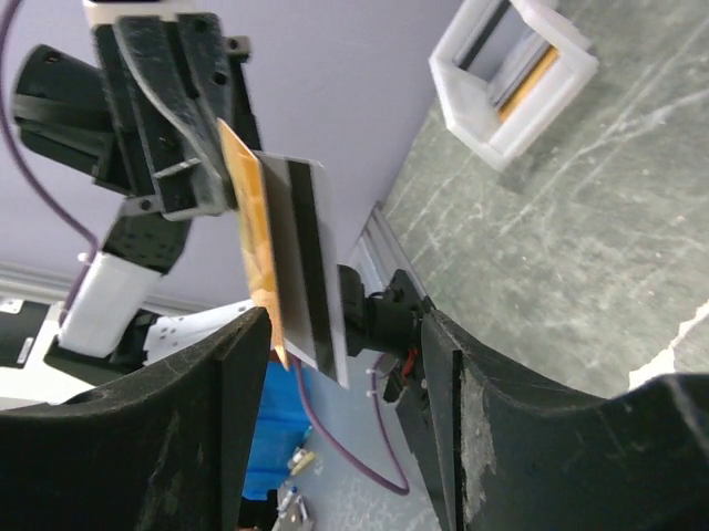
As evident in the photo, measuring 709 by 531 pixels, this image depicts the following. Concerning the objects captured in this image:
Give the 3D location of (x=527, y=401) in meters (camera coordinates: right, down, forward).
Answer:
(0.025, 0.021, 0.065)

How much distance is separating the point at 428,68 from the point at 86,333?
1.876 ft

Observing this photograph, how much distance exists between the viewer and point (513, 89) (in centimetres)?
45.2

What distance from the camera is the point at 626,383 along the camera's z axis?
27.9cm

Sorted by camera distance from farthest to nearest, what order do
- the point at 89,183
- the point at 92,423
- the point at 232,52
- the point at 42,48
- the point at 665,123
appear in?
the point at 89,183 > the point at 665,123 > the point at 42,48 > the point at 232,52 > the point at 92,423

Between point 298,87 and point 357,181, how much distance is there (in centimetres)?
17.5

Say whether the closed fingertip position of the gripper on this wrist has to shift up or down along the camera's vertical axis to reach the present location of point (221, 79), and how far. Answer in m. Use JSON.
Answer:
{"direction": "up", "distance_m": 0.107}

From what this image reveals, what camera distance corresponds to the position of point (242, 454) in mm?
115

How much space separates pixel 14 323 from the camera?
85.8cm

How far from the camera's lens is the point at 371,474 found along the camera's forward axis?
0.455m

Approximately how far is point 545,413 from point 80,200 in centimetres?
77.3

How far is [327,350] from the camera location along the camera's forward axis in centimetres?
15.9

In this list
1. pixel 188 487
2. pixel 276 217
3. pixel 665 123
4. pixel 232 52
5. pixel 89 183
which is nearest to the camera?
pixel 188 487

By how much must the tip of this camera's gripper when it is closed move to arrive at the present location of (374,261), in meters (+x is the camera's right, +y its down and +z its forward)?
(0.023, -0.018, 0.554)

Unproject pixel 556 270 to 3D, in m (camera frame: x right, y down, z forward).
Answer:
(0.159, 0.007, 0.357)

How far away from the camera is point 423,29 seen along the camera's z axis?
2.066 ft

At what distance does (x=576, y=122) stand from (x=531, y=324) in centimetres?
18.1

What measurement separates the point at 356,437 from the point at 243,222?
52.4 centimetres

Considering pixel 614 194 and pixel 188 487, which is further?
pixel 614 194

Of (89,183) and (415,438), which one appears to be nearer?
(415,438)

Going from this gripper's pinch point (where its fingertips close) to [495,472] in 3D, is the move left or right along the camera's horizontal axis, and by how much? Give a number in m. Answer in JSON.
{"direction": "right", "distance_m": 0.024}

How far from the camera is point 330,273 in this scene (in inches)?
5.58

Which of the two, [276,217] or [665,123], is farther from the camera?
[665,123]

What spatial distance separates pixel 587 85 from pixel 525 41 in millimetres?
115

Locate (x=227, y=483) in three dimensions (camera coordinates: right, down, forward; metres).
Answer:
(-0.032, 0.052, 0.102)

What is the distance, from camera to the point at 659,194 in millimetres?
290

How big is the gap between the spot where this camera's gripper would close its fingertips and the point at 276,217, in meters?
0.041
